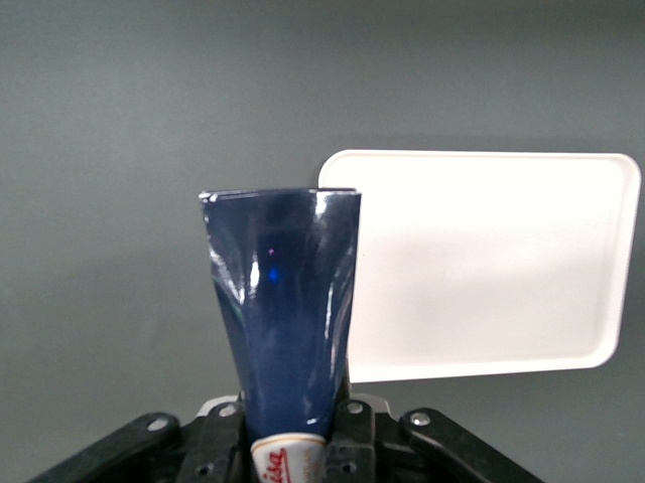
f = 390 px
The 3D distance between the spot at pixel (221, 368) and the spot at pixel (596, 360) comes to forty-seven centimetres.
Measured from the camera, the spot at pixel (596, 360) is fifty centimetres away.
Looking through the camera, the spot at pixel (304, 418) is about eleven centimetres away.
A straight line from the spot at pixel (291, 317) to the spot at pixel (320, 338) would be one centimetre long.
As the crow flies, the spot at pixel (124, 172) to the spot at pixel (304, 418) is thirty-seven centimetres.
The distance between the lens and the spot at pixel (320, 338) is eleven centimetres.
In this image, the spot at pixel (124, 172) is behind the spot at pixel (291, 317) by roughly twenty-nine centimetres.
